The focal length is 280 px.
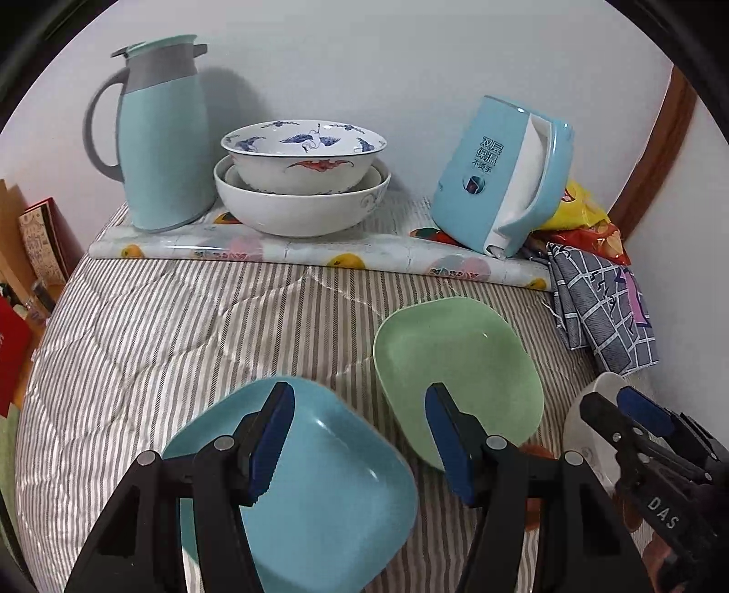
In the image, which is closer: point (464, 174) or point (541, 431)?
point (541, 431)

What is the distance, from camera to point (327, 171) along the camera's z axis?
22.1 cm

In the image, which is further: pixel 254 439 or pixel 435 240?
pixel 435 240

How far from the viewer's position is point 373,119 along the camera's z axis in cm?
32.1

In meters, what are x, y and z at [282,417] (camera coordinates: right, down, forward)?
(-0.029, 0.038, 0.098)

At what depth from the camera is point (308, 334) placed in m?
0.233

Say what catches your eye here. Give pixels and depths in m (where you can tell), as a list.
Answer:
- green square plate (460, 365): 0.240 m
- blue kettle (501, 177): 0.255 m
- white bowl (301, 205): 0.217 m
- teal thermos jug (160, 132): 0.185 m
- rolled printed mat (319, 255): 0.265 m
- patterned bowl (303, 154)

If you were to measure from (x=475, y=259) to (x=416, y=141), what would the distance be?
0.209 metres

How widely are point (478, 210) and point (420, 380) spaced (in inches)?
8.29

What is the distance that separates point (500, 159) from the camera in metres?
0.245

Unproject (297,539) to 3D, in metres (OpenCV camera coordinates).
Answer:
(-0.040, 0.141, 0.135)

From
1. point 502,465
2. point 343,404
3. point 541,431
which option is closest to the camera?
point 502,465

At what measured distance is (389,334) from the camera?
0.228 m

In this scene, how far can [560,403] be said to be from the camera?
0.232 meters

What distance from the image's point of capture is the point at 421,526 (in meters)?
0.156

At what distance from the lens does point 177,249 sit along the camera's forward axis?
0.241 meters

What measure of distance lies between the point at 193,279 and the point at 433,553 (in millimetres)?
318

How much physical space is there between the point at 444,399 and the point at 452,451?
0.024 meters
